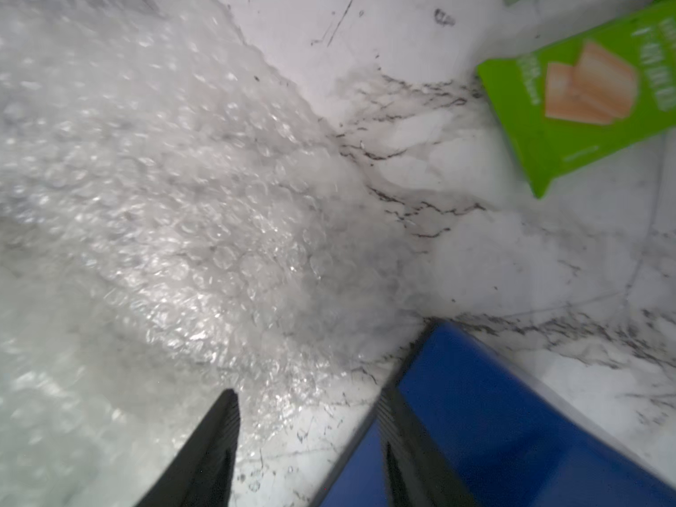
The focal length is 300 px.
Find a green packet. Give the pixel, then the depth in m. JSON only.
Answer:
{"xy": [601, 87], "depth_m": 0.123}

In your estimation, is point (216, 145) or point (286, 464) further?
point (286, 464)

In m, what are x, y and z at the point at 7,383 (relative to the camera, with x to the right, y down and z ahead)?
(-0.147, 0.054, 0.120)

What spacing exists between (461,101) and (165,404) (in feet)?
0.600

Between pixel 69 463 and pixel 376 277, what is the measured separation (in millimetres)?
162

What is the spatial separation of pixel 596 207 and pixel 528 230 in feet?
0.105

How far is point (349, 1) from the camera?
0.123m

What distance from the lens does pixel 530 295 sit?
0.487 feet

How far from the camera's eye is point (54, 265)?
11.7 centimetres

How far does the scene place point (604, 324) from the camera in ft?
0.508

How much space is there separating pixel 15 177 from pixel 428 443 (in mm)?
175

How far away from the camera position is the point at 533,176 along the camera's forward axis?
129 millimetres

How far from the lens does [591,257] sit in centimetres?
15.0

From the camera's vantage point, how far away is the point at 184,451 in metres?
0.061

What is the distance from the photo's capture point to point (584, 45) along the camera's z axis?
0.121 m

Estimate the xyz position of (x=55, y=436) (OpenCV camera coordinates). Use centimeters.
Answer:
(-12.9, 7.8, 12.5)
